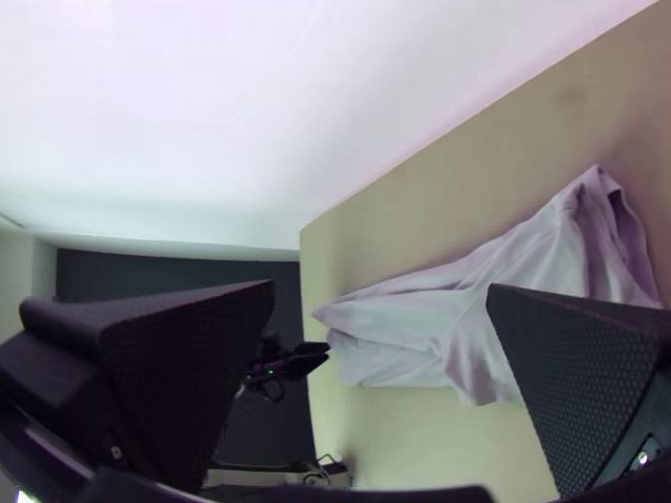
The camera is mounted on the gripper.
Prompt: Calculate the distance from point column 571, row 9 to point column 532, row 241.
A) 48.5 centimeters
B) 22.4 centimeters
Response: B

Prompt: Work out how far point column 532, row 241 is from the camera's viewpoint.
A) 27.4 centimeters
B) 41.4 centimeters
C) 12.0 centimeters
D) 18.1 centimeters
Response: A

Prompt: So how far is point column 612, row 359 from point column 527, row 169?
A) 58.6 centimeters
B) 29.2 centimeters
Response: B

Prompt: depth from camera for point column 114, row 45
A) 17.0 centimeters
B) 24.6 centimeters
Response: B

